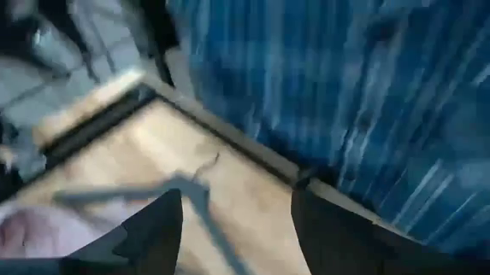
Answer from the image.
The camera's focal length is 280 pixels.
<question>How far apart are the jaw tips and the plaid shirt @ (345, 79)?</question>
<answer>approximately 269 mm</answer>
